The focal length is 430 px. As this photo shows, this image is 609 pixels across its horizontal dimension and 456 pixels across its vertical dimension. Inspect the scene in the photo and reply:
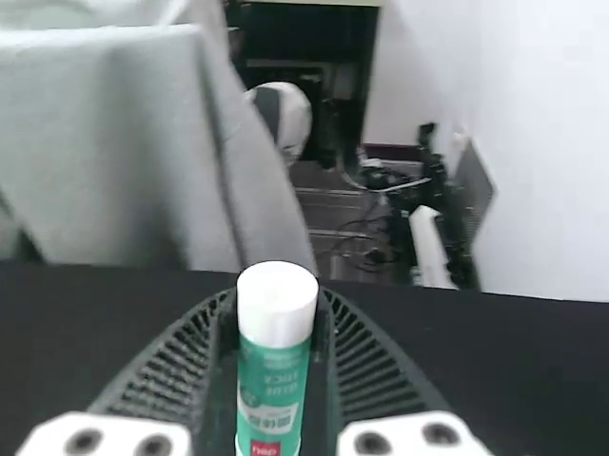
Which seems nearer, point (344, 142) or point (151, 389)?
point (151, 389)

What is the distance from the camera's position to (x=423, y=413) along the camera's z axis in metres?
0.085

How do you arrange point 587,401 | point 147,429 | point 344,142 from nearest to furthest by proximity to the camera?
point 147,429, point 587,401, point 344,142

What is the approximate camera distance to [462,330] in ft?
1.435

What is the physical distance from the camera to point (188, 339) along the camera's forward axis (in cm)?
10.4

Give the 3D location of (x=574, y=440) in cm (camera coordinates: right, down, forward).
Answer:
(23.1, 18.2, 36.1)

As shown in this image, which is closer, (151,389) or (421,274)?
(151,389)

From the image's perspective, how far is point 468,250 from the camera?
1183 mm

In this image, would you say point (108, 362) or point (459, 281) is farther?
point (459, 281)

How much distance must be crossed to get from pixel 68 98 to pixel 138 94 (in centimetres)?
6.8

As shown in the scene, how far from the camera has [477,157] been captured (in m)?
1.209

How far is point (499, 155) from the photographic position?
1085 mm

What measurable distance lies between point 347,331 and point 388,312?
1.180ft

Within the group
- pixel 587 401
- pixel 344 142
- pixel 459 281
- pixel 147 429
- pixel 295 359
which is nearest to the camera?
pixel 147 429

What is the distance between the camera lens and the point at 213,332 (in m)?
0.108

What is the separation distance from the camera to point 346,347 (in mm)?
104

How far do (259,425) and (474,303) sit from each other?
0.378 metres

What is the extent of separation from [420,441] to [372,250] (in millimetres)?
1352

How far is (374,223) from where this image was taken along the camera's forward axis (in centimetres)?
149.5

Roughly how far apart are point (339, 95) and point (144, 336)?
1449 mm

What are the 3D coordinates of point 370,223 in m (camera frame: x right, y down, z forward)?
(0.249, 0.000, 1.497)

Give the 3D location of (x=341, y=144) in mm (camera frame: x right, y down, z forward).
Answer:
(179, -334, 1827)
